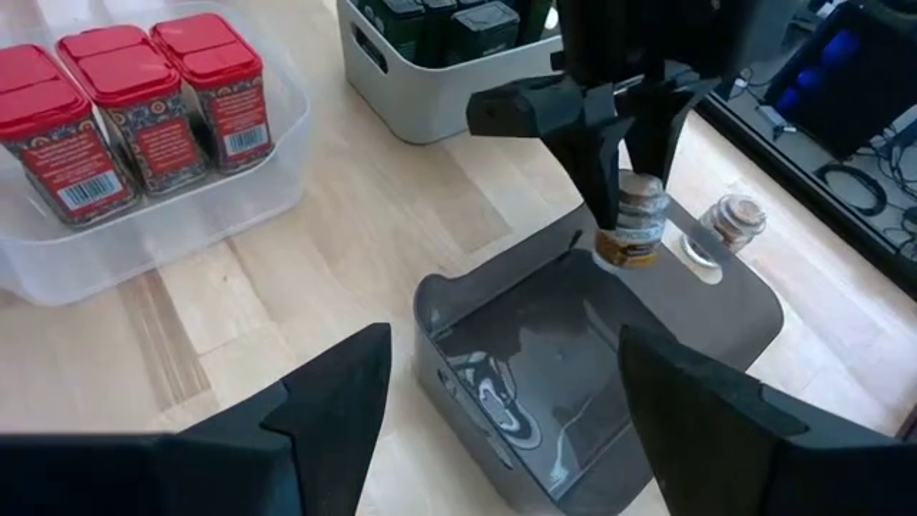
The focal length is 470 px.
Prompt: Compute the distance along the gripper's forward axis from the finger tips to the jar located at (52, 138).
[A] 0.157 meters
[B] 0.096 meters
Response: [A] 0.157 meters

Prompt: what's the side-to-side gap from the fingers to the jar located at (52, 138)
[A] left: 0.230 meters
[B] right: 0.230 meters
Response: [A] left: 0.230 meters

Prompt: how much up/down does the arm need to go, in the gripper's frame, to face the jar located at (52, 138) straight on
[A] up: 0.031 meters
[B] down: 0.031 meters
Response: [A] up: 0.031 meters

